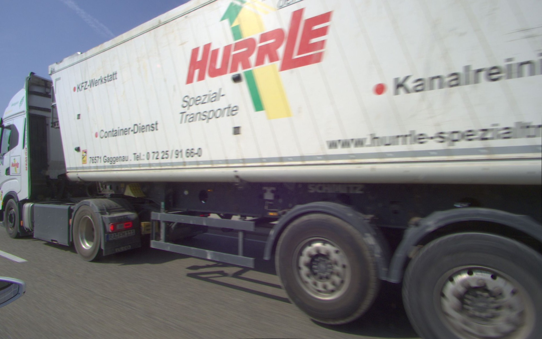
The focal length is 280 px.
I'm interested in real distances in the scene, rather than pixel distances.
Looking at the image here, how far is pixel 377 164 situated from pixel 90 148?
16.1ft

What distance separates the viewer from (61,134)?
21.3 ft

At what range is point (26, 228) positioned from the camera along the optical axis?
6575 millimetres

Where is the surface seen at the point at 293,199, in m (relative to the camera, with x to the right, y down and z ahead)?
(0.26, 0.28, 3.27)

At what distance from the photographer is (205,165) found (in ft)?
11.5

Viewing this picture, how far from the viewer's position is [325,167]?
3107mm

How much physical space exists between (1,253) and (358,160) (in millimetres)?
7148

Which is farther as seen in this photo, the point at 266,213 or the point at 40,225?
the point at 40,225

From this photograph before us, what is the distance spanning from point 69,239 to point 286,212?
469 cm

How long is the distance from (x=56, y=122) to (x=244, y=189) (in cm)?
561

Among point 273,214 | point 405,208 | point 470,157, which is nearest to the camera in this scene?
point 470,157

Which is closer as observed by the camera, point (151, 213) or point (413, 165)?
point (413, 165)

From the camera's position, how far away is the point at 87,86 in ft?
16.8

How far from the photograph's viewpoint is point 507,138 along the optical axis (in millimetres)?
2276

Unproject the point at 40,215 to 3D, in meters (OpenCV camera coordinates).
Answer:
(-5.17, 0.87, 6.20)

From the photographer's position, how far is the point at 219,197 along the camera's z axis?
13.4 ft

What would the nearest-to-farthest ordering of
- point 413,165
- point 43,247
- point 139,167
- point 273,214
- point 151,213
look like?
point 413,165
point 273,214
point 139,167
point 151,213
point 43,247

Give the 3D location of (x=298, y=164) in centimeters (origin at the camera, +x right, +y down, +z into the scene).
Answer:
(30, -10, 306)

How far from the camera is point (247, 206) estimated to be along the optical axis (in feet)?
12.4

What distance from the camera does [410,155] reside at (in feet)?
7.22

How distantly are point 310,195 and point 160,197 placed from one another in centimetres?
271

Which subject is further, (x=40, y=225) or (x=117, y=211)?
(x=40, y=225)

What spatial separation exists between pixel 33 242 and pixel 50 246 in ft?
2.46
